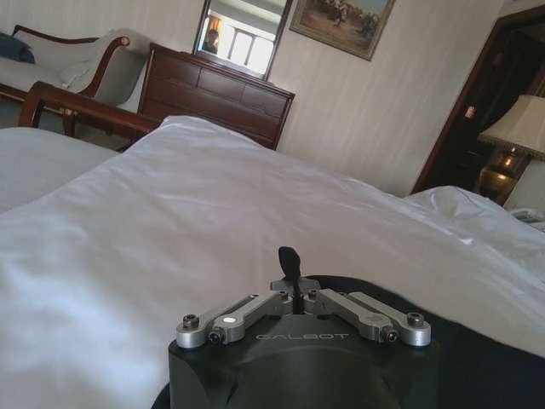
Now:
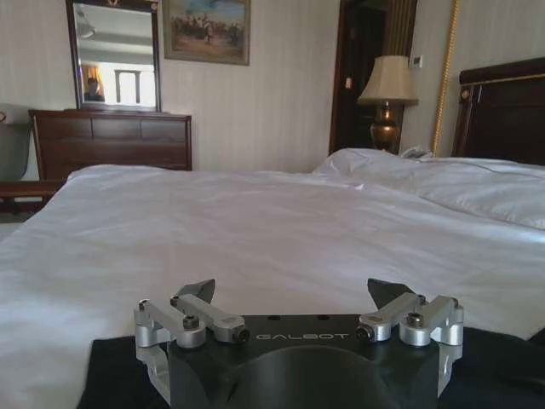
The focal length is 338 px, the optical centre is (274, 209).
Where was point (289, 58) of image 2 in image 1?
[414, 66]
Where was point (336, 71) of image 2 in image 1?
[462, 94]
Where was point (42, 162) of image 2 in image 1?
[144, 95]
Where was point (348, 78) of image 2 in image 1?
[471, 107]
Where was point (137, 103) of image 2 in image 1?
[245, 65]
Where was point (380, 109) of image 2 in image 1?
[500, 152]
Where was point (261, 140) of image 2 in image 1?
[353, 141]
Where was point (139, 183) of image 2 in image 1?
[231, 152]
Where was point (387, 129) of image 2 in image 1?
[501, 177]
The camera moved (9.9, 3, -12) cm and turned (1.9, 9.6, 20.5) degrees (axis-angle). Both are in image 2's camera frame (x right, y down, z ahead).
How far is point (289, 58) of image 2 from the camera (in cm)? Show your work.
Same point in image 1: (414, 66)
Lens distortion: small
Without the rotation = (414, 66) rotated by (-1.9, -9.6, -20.5) degrees = (298, 56)
Parallax in x = 298 − 289 = 9 px, too small to triangulate
Estimated depth ≈ 340.4 cm
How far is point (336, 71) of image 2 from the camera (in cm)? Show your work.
Same point in image 1: (462, 94)
Lens distortion: small
Without the rotation = (462, 94) rotated by (-1.9, -9.6, -20.5) degrees = (348, 69)
Parallax in x = 348 − 336 = 12 px
Pixels from centre = 348 − 274 = 74 px
Depth = (focal length × move right − pixels from centre × move ahead) ÷ parallax = (338 × 9.9 − 74 × (-12)) ÷ 12 = (3346.2 − (-888)) ÷ 12 = 4234.2 ÷ 12 = 352.8 cm
